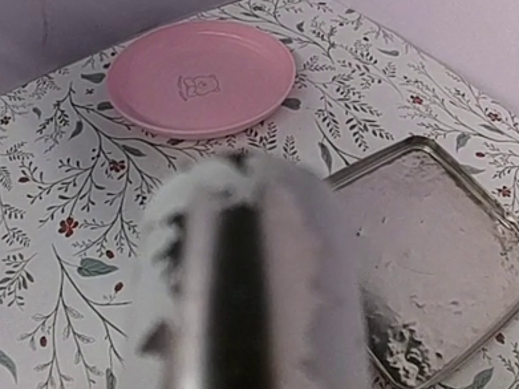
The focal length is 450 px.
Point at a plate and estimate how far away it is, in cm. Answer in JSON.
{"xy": [197, 78], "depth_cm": 48.4}
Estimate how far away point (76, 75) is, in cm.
50.6
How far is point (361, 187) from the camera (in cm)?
38.2
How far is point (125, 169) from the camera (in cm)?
40.3
